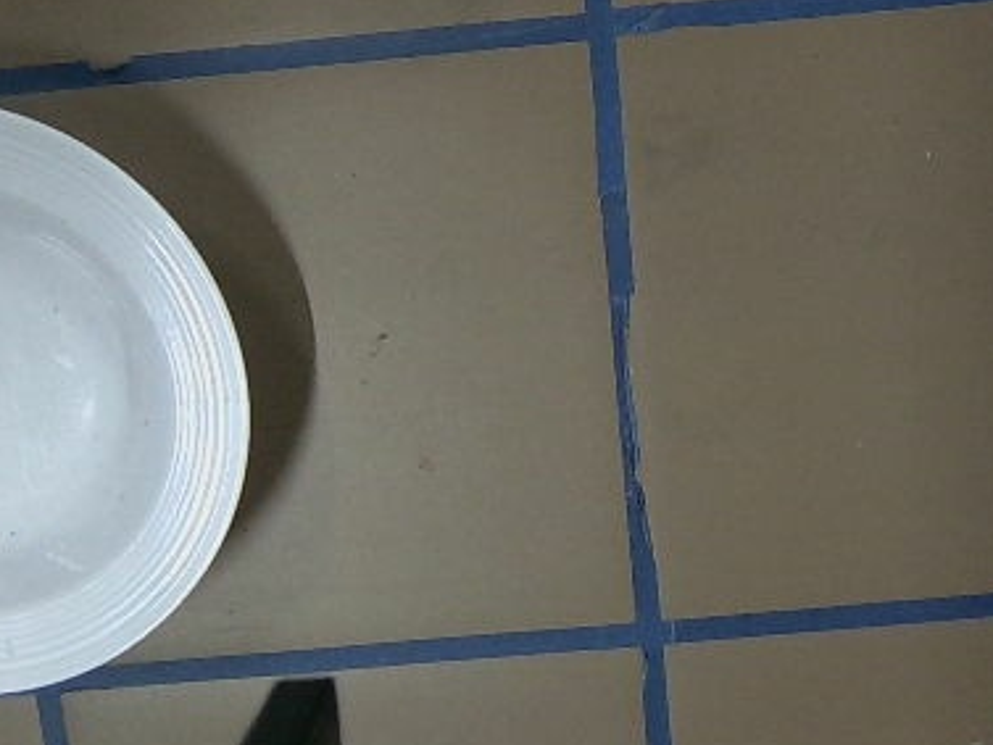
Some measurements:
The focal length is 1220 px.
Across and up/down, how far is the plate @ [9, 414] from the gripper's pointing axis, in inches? 9.7 left and 1.2 down
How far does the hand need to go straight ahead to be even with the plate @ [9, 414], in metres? 0.309
